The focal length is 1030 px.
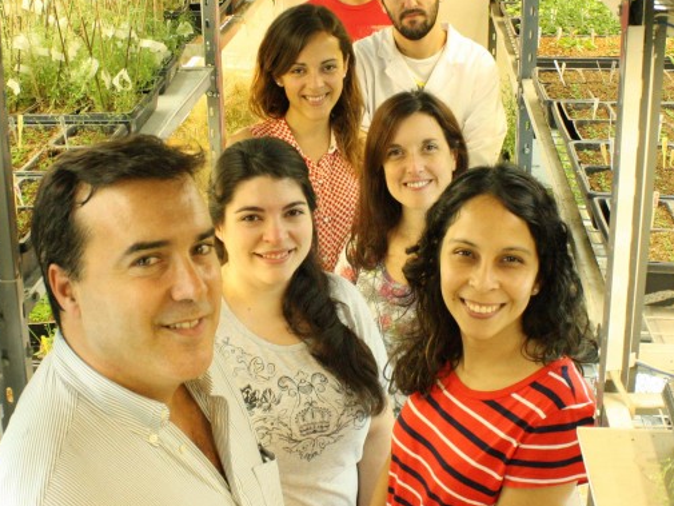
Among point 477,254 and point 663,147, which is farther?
point 663,147

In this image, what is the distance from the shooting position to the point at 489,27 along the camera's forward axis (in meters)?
6.12

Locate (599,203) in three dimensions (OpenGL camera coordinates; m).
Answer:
(0.64, 0.12, -2.52)

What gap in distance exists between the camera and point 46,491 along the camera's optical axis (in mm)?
1228

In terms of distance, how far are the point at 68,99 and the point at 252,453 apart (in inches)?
63.4

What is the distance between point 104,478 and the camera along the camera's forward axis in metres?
1.29

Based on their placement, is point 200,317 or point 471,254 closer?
point 200,317

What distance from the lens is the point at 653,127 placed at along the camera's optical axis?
157 centimetres

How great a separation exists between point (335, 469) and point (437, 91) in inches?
69.3

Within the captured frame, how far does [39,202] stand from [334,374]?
0.86 metres

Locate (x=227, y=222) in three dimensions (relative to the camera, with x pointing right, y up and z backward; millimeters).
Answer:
(-238, 67, -2247)

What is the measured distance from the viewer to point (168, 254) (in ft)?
4.69

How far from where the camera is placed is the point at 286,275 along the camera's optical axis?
2.18m

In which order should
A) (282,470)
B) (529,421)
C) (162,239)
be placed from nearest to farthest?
(162,239) → (529,421) → (282,470)

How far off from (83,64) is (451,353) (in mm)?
1501

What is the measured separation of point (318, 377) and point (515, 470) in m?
0.51

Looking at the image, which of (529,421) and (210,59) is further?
(210,59)

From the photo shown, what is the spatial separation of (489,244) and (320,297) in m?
0.45

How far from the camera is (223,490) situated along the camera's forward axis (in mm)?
1519

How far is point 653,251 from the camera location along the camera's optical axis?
2319 mm

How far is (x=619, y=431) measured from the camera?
1560mm

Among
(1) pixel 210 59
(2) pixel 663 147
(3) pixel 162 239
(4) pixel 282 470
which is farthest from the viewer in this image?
(1) pixel 210 59

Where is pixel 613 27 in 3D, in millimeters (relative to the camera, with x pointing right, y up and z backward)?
(1198, 978, -4512)
